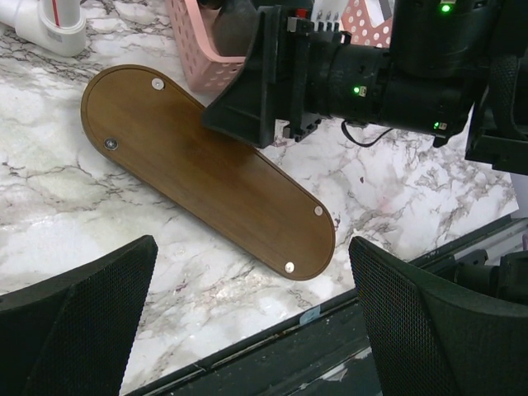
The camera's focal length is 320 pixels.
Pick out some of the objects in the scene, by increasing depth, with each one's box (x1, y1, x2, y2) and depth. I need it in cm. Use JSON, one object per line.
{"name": "brown leather case", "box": [81, 65, 335, 280], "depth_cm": 29.9}
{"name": "pink plastic basket", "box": [165, 0, 392, 92], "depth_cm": 30.7}

